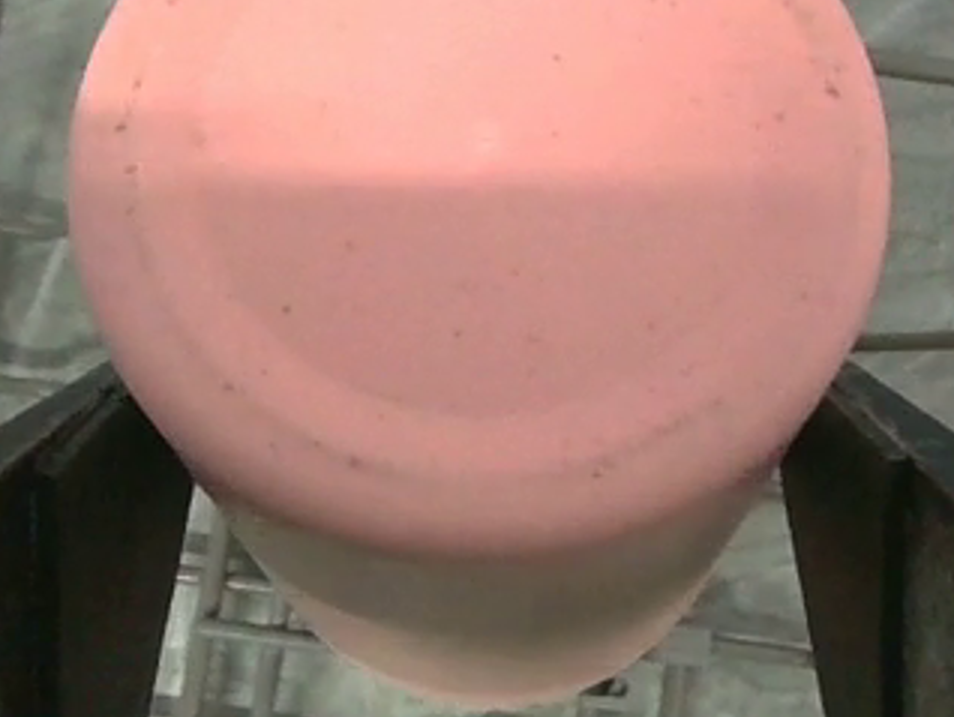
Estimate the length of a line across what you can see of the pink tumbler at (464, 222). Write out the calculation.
Real size ≈ 7.1 cm
Edge pixels: (112, 10), (800, 425)
Size in the image = √((800 - 112)² + (425 - 10)²) = 803 px
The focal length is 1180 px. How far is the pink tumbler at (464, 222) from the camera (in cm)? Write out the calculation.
Distance from the camera = focal length × real size / size in the image = 1180 × 7.1 / 803 = 10.4 cm
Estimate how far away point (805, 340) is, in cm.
9.9
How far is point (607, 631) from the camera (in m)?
0.134
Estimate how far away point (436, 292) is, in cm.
9.7
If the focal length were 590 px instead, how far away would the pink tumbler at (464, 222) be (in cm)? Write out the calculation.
Distance from the camera = focal length × real size / size in the image = 590 × 7.1 / 803 = 5.2 cm
